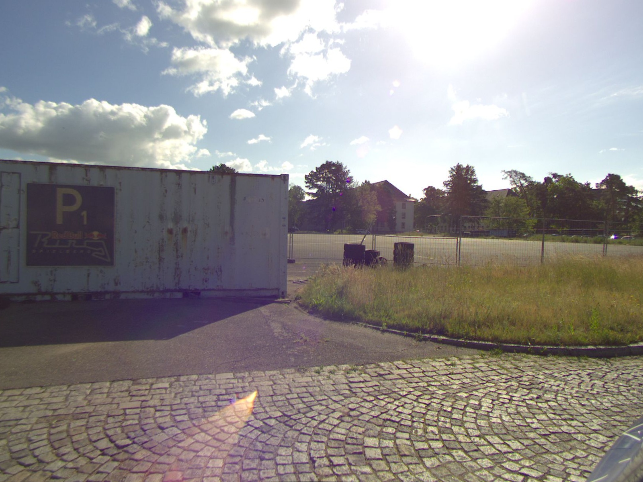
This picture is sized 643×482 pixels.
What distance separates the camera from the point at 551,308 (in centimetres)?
678

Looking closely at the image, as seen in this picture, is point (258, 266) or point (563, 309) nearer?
point (563, 309)

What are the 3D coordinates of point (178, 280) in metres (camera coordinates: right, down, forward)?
(-2.93, 0.77, 8.11)

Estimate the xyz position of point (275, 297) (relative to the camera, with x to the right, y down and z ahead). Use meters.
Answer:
(-0.98, 1.15, 8.47)

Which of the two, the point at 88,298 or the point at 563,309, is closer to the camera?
the point at 563,309

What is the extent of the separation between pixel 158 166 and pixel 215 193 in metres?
1.21

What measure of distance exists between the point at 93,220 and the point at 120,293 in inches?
57.2

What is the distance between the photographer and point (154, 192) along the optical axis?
26.2 ft

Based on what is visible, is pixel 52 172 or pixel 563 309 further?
pixel 52 172

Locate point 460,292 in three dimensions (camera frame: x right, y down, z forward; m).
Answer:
(2.40, 0.85, 6.93)

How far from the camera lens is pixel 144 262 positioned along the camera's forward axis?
26.1 ft

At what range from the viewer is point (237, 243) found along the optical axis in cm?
846

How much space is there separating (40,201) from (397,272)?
844 cm

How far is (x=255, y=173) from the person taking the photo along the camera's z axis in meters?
8.48

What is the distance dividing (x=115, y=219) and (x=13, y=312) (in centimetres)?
224

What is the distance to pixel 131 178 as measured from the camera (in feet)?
25.6

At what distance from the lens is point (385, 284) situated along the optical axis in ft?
27.1

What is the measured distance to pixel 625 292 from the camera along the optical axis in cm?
861

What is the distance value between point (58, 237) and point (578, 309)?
30.5 feet

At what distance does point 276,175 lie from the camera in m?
8.61

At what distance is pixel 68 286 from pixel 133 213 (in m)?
1.79
